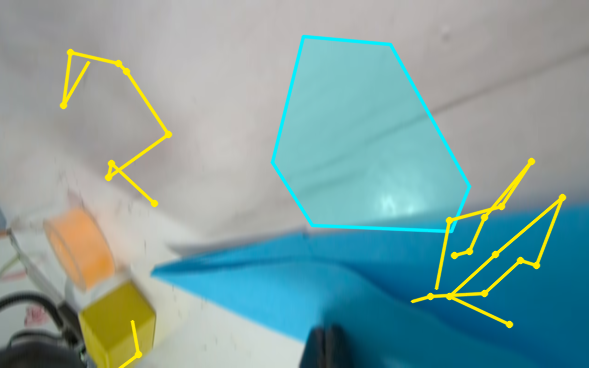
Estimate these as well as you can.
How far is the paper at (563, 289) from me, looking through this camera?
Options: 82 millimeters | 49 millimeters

49 millimeters

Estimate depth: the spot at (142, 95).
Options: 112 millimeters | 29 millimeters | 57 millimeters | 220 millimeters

112 millimeters

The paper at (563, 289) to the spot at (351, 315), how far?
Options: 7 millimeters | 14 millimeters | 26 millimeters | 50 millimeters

50 millimeters

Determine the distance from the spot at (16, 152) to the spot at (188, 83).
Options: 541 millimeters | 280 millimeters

280 millimeters

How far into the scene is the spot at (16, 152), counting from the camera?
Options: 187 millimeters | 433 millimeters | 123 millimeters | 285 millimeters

285 millimeters

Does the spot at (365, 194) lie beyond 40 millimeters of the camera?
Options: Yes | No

Yes

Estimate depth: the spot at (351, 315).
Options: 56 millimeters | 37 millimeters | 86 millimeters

86 millimeters

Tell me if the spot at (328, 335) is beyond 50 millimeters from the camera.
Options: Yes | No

Yes

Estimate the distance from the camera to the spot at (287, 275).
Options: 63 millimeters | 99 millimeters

99 millimeters

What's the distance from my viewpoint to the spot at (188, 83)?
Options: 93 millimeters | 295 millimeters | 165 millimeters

93 millimeters

